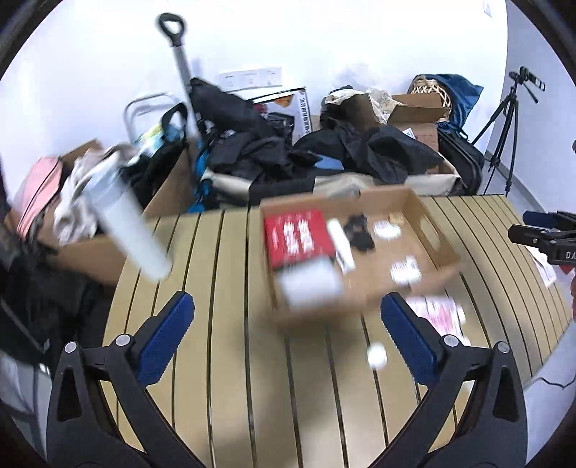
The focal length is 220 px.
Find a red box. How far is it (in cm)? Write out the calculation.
Location: (297, 238)
Endpoints: (266, 244), (327, 231)
Apparent size = √((327 - 266)² + (244 - 231)²) = 62 px
Actual size ≈ 10.6 cm
Depth = focal length · actual size / apparent size = 220 · 10.6 / 62 = 37.6 cm
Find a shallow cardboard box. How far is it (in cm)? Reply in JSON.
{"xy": [423, 239], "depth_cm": 38.1}
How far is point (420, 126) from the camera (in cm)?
55.0
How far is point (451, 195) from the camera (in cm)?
52.3
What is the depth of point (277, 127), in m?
0.779
